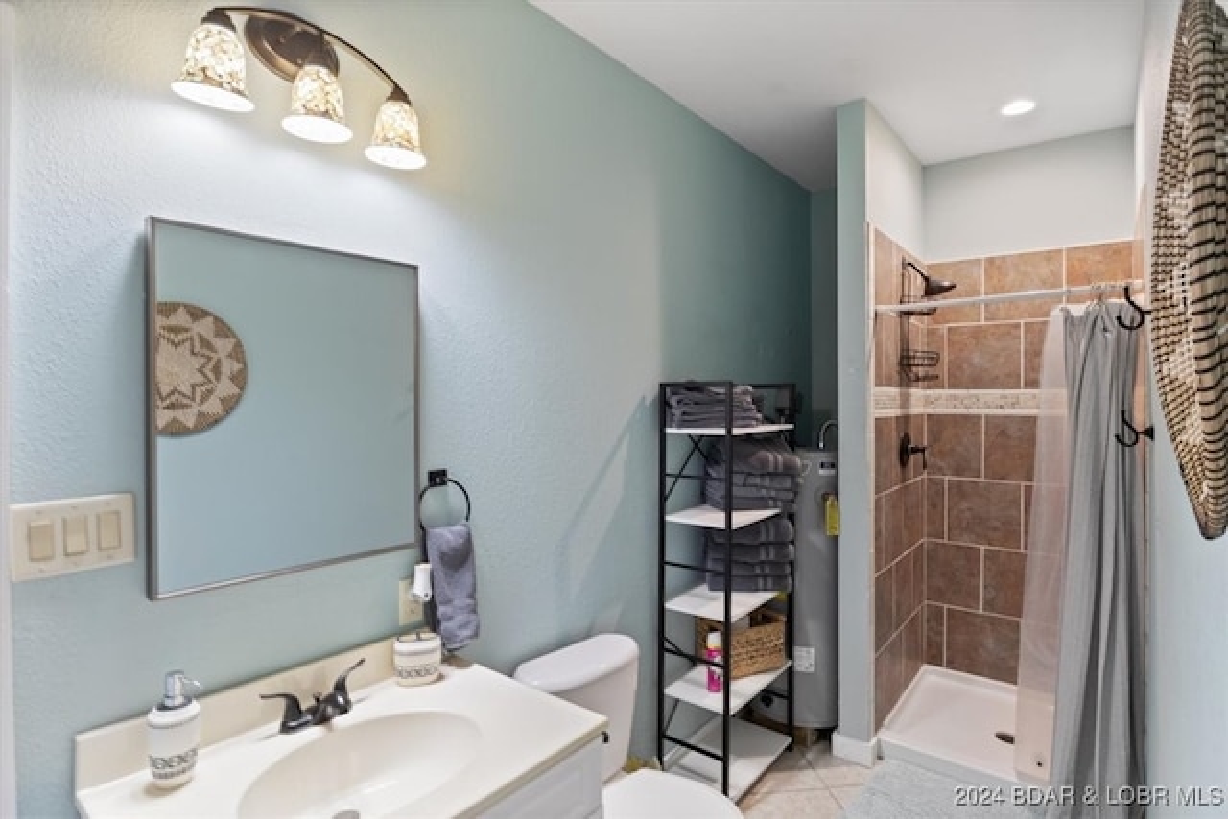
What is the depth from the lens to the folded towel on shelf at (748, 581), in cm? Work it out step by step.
Edge pixels: (706, 582), (791, 583)
Real span across the line of sight ~ 32.0 cm
Apparent span = sqrt((791 - 706)**2 + (583 - 582)**2) = 85 px
Focal length ~ 640 px
Distance = focal length * real span / apparent span = 640 * 32.0 / 85 = 240.9 cm
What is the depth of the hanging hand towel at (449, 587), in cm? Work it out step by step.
Edge pixels: (447, 525), (461, 649)
Real span across the line of sight ~ 30.4 cm
Apparent span = sqrt((461 - 447)**2 + (649 - 525)**2) = 125 px
Distance = focal length * real span / apparent span = 640 * 30.4 / 125 = 155.6 cm
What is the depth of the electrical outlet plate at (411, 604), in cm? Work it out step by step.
Edge pixels: (410, 578), (411, 625)
Real span across the line of sight ~ 11.4 cm
Apparent span = sqrt((411 - 410)**2 + (625 - 578)**2) = 47 px
Distance = focal length * real span / apparent span = 640 * 11.4 / 47 = 155.2 cm
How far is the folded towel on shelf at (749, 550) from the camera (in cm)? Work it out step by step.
Edge pixels: (705, 550), (793, 553)
Real span across the line of sight ~ 32.8 cm
Apparent span = sqrt((793 - 705)**2 + (553 - 550)**2) = 88 px
Distance = focal length * real span / apparent span = 640 * 32.8 / 88 = 238.5 cm
